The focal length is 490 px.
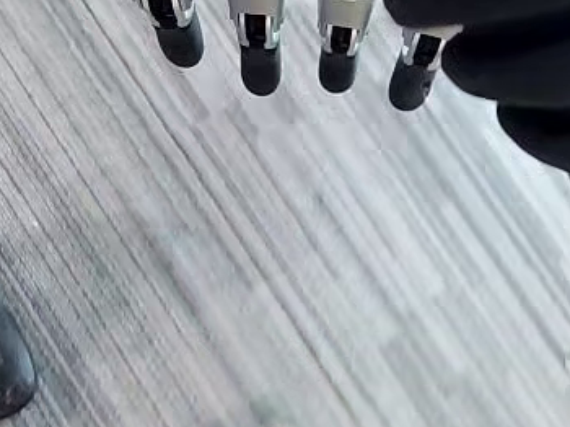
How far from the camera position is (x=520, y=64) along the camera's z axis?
0.195 ft

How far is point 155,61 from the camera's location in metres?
0.66

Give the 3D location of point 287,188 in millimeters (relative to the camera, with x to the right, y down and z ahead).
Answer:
(4, -34, 663)

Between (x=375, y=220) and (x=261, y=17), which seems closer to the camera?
(x=261, y=17)

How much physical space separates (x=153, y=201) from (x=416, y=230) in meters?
0.35

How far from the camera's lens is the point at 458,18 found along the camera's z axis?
0.190 feet

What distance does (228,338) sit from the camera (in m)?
0.61

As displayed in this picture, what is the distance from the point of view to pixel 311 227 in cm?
65.7

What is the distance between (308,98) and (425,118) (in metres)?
0.19

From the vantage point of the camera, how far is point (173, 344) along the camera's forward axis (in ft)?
1.95

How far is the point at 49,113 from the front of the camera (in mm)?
619

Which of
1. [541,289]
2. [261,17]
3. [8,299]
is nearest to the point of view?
[261,17]

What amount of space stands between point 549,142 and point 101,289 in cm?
58.1

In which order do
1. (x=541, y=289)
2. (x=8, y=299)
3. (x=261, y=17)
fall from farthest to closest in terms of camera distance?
(x=541, y=289)
(x=8, y=299)
(x=261, y=17)

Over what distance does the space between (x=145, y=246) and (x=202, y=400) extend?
0.597ft

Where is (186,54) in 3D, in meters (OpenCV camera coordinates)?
(-0.036, -0.059, 0.185)

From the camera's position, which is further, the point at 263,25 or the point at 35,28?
the point at 35,28

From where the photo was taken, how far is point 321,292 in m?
0.64

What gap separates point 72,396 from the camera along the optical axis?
0.56 meters

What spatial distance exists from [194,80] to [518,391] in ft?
2.02

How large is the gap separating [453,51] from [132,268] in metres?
0.57

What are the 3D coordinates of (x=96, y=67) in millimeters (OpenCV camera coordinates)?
(-229, -182, 641)
